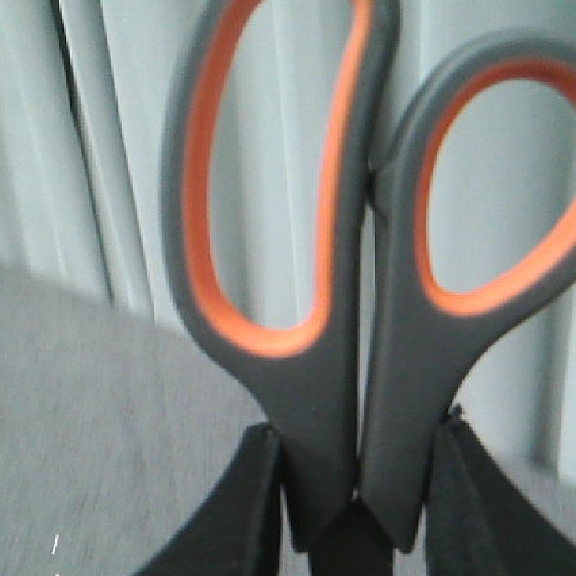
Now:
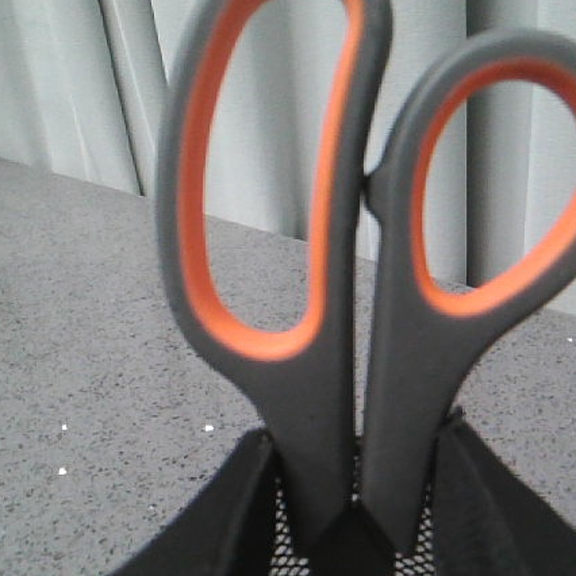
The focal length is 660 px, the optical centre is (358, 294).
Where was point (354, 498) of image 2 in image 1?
moved
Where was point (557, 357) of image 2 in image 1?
hidden
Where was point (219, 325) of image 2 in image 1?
moved
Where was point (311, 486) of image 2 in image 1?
moved
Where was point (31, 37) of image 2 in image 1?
[19, 167]
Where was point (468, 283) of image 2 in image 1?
hidden
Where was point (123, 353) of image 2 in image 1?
[100, 466]
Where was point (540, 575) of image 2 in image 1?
on the gripper
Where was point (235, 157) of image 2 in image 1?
hidden
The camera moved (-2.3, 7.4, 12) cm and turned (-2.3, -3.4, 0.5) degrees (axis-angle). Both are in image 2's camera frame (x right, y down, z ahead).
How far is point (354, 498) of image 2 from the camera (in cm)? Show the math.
Same point in image 1: it moved, so can't triangulate
Estimated depth ≈ 10.5 cm
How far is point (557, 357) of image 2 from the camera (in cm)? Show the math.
Same point in image 1: hidden, so can't triangulate
Estimated depth ≈ 37.6 cm
